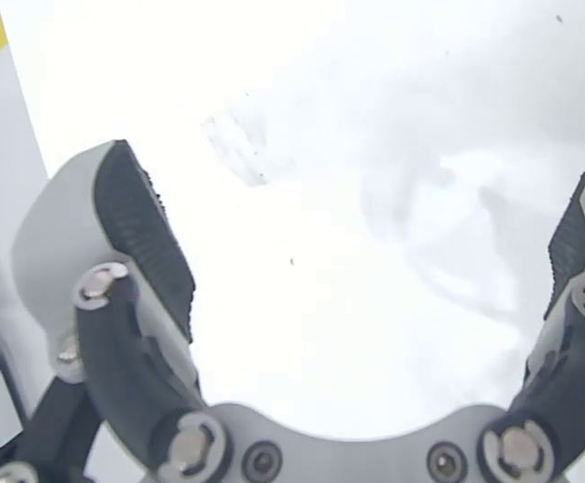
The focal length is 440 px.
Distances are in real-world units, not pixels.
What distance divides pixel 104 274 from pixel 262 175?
15.8 cm

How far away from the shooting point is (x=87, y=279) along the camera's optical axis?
3.45 inches

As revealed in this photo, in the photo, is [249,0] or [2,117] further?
[2,117]

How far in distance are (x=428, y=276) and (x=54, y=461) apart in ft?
0.552

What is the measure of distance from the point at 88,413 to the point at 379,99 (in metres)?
0.163

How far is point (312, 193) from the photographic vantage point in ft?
0.750

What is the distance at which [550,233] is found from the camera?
0.579 ft

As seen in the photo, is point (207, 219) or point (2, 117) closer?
point (207, 219)

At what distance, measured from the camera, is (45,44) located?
298 millimetres

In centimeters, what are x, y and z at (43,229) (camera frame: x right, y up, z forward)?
(-4.9, 0.3, 9.3)

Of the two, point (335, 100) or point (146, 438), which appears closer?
point (146, 438)

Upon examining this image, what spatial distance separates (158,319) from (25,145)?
1.481 metres

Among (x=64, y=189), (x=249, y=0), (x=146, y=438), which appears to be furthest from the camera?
(x=249, y=0)

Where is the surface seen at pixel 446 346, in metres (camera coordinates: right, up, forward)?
(0.076, -0.052, 0.219)

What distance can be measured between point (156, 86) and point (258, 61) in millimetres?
74

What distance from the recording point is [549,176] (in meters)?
0.169

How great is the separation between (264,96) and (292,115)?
1.9 centimetres

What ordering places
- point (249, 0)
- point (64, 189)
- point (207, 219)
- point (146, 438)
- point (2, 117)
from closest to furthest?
1. point (146, 438)
2. point (64, 189)
3. point (249, 0)
4. point (207, 219)
5. point (2, 117)

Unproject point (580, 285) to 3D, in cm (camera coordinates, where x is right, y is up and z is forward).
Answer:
(5.7, -1.0, 8.2)

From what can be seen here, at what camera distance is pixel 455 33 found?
6.64 inches

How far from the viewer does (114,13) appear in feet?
0.854

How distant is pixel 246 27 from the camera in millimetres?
218

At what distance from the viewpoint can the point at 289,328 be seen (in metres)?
0.260
